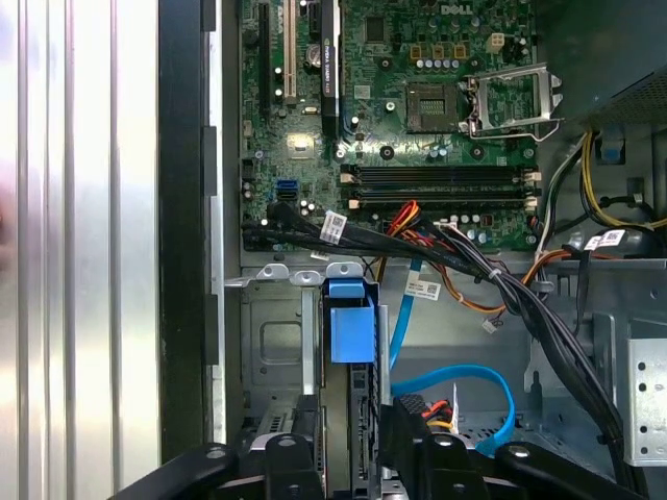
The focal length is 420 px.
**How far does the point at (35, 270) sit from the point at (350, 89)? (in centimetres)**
They're about 31.0 centimetres apart.

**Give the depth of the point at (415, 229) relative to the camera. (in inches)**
Maybe 11.7 inches.

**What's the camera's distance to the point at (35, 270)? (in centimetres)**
It's about 35.3 centimetres away.

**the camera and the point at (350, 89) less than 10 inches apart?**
No.

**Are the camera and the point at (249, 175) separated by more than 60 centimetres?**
No.

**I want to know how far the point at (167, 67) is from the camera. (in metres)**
Somewhere near 0.180 metres.

